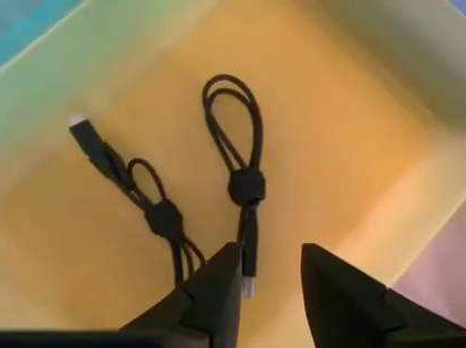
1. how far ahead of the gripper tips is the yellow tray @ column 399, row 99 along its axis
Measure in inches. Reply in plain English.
Looking down the gripper's axis, the fingertips are behind the yellow tray @ column 399, row 99 by 5.9 in.
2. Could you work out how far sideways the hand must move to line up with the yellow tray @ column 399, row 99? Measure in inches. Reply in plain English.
Seen from the wrist camera, the yellow tray @ column 399, row 99 is offset from the fingertips by 3.7 in to the right.
